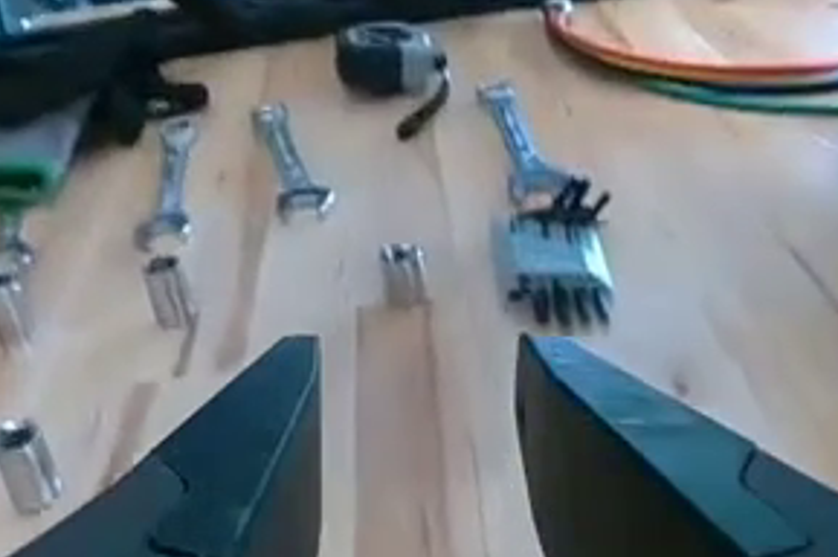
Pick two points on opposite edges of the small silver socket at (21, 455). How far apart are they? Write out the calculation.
Real size ≈ 3.2 cm
Edges: (6, 421), (44, 508)
Size in the image = √((44 − 6)² + (508 − 421)²) = 95 px
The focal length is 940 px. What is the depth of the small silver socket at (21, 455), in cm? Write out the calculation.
Distance = focal length × real size ÷ size in the image = 940 × 3.2 ÷ 95 = 31.7 cm
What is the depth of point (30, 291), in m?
0.442
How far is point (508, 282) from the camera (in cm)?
38.0
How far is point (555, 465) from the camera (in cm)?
9.0
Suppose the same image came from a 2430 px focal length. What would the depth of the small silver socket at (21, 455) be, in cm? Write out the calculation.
Distance = focal length × real size ÷ size in the image = 2430 × 3.2 ÷ 95 = 81.9 cm
